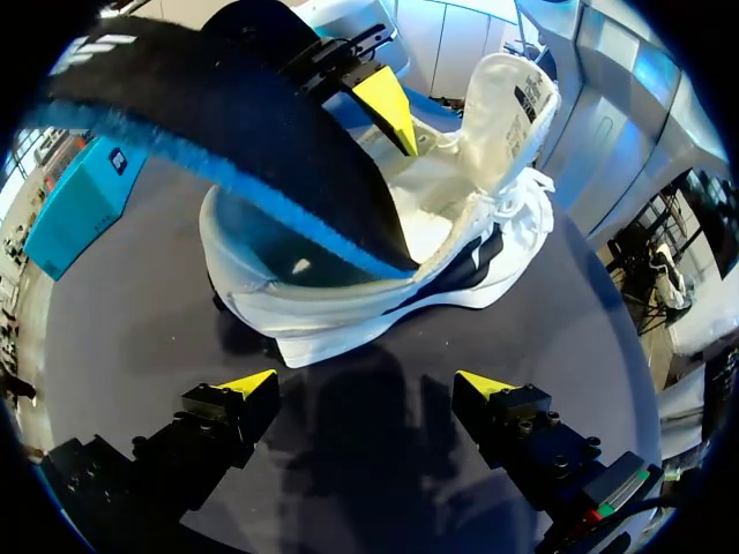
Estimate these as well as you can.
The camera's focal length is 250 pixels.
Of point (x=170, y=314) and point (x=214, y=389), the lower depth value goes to point (x=214, y=389).
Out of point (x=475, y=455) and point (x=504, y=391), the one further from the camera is point (x=475, y=455).
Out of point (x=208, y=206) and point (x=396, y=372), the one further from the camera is point (x=396, y=372).
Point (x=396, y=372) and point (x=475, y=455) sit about 9 cm from each other.
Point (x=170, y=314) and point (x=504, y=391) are 26 cm apart.
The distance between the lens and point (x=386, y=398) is 16 cm.
